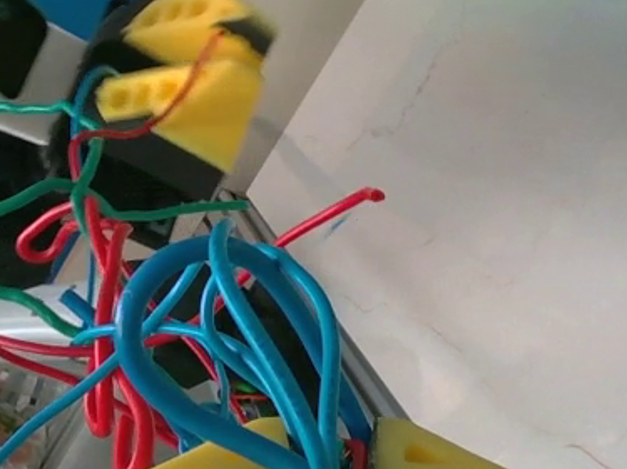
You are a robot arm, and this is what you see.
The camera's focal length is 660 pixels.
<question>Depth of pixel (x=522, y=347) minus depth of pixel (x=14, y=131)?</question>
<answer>10.0 centimetres</answer>
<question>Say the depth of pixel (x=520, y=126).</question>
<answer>44.9 centimetres</answer>
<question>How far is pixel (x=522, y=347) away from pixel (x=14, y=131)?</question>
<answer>28.8 centimetres</answer>
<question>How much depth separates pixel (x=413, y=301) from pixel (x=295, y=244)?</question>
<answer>16.3 centimetres</answer>
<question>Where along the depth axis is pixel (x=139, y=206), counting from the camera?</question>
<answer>27.8 centimetres</answer>
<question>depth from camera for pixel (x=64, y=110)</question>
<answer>26.8 centimetres</answer>
